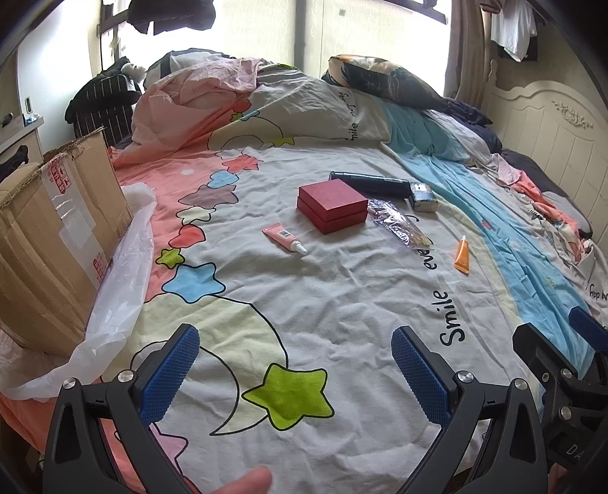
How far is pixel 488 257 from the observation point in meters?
0.260

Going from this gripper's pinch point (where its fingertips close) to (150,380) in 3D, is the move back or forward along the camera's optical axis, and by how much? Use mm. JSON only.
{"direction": "back", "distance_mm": 67}

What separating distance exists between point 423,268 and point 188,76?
64.8 cm

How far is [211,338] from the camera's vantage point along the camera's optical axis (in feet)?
0.606

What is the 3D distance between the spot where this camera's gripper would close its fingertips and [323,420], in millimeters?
85

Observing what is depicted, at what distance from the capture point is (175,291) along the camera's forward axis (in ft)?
0.716

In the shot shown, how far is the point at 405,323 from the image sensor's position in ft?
0.656

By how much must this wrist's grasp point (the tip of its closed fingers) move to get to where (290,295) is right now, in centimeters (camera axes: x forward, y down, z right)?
(9.1, -0.2, -0.4)

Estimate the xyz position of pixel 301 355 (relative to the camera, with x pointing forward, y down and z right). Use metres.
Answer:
(0.179, 0.077, 0.005)

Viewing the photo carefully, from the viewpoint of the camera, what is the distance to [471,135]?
0.543 meters

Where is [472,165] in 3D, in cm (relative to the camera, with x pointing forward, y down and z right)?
(55.1, -30.8, 57.4)

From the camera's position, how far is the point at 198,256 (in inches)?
9.89

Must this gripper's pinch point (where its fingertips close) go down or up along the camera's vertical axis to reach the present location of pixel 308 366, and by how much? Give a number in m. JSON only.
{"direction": "down", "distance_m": 0.049}

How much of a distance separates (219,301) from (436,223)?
326 mm

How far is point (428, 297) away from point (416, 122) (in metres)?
0.591

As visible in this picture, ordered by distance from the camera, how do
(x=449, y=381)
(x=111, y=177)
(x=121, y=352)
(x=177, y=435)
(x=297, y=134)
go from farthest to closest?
(x=297, y=134) > (x=111, y=177) > (x=121, y=352) > (x=177, y=435) > (x=449, y=381)

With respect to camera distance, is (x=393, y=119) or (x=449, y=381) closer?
(x=449, y=381)

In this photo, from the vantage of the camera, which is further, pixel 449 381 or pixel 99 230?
pixel 99 230

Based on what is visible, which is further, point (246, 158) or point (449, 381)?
point (246, 158)

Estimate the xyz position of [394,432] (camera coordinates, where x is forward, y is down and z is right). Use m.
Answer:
(0.132, 0.131, 0.076)

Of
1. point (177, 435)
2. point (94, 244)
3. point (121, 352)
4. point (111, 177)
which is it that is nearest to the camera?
point (177, 435)

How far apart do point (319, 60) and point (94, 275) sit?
58.25 inches

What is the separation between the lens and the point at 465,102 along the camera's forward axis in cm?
92.6

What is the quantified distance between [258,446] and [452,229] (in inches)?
14.64

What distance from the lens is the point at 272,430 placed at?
5.41 inches

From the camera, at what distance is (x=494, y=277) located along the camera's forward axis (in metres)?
0.239

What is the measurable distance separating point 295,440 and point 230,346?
93 millimetres
